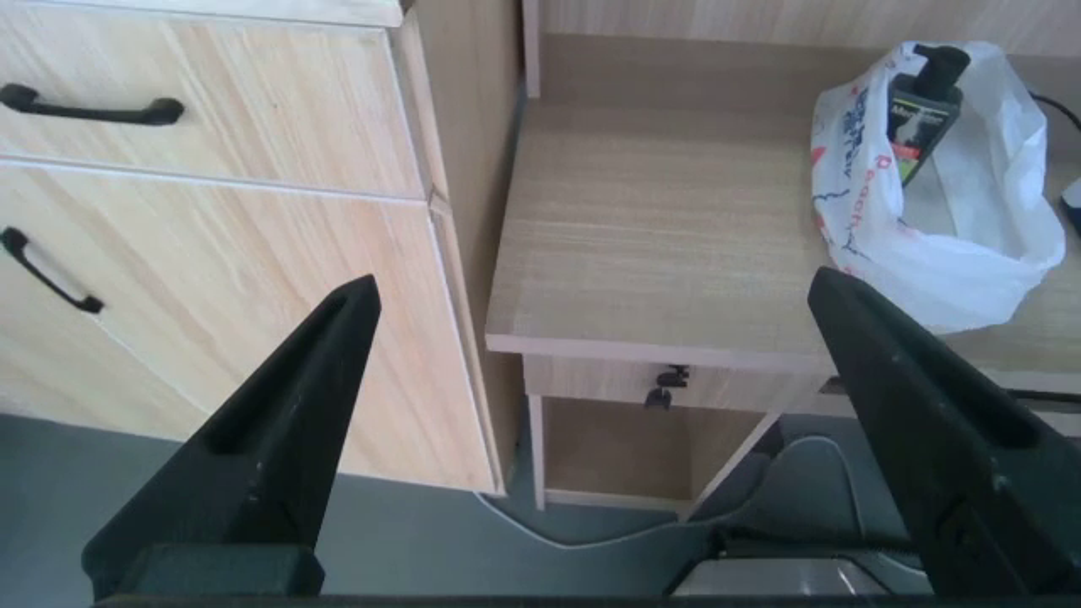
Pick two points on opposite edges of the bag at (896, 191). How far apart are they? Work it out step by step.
Physical size ≈ 21.4 cm
Edge pixels: (815, 205), (1044, 168)
Size in the image = √((1044 - 815)² + (205 - 168)²) = 232 px
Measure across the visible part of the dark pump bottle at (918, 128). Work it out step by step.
Physical size ≈ 12.7 cm
Edge pixels: (908, 180), (935, 48)
Size in the image = √((935 - 908)² + (180 - 48)²) = 135 px
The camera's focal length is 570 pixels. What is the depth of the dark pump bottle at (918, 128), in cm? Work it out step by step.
Distance from the camera = focal length · physical size / size in the image = 570 · 12.7 / 135 = 53.6 cm
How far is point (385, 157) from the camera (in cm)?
38.6
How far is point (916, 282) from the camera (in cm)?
44.4
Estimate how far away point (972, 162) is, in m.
0.589
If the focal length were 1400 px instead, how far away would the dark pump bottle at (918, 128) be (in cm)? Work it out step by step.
Distance from the camera = focal length · physical size / size in the image = 1400 · 12.7 / 135 = 131.7 cm
